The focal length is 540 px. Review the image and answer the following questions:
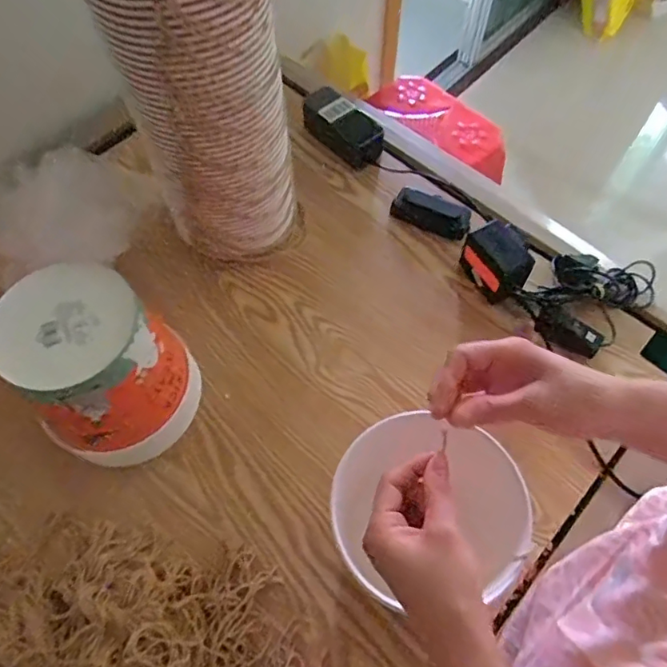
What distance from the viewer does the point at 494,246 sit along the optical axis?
640 mm

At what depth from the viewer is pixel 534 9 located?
209.1 centimetres

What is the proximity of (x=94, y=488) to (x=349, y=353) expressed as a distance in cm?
32.0

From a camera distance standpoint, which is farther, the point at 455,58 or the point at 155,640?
the point at 455,58

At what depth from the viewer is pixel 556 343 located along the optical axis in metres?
0.65

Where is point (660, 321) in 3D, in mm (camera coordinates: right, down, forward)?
(414, -16, 679)

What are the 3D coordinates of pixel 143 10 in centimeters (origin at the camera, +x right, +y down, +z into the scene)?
(-15.2, -25.8, 42.8)

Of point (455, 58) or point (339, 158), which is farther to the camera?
point (455, 58)

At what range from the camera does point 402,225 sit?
2.460 ft

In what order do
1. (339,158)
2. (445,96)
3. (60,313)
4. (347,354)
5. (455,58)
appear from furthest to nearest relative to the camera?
(455,58) > (445,96) > (339,158) > (347,354) > (60,313)

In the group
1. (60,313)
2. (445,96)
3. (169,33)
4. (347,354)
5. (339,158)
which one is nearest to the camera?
(169,33)

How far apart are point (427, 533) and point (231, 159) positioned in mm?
422

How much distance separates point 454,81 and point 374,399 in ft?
7.12

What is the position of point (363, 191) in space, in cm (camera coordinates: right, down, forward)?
(4.3, -20.4, 77.0)

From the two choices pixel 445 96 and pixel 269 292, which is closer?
pixel 269 292

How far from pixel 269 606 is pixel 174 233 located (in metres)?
0.47

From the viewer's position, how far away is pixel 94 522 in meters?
0.55

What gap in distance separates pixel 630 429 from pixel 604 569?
162mm

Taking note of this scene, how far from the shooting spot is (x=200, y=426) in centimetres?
61.2

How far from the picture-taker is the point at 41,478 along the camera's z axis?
0.58m

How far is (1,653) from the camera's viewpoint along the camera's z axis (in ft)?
1.53

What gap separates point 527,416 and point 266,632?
1.080 ft

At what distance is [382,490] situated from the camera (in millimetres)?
357
